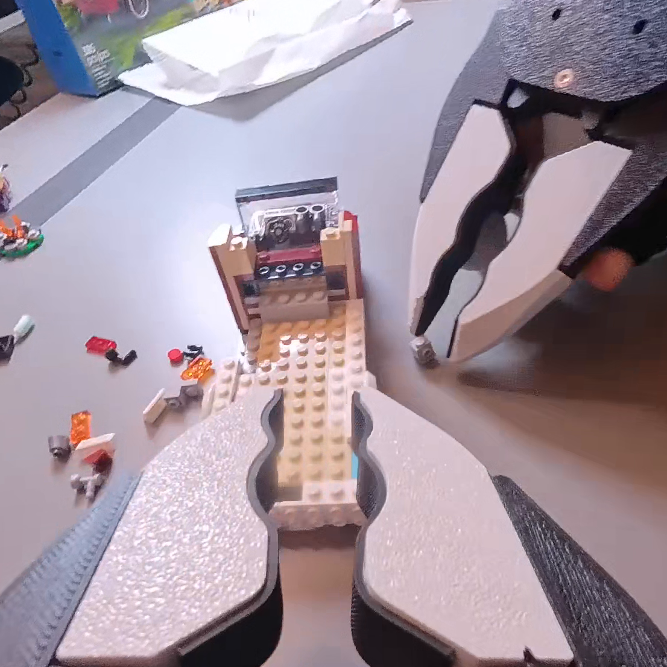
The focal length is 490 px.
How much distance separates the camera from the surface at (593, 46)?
0.186 m.

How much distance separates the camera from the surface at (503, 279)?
0.198 m.

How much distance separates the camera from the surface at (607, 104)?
0.182 m.

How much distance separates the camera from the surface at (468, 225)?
0.219 m.

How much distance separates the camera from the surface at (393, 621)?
0.062 m.

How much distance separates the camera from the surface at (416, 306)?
0.224 m.

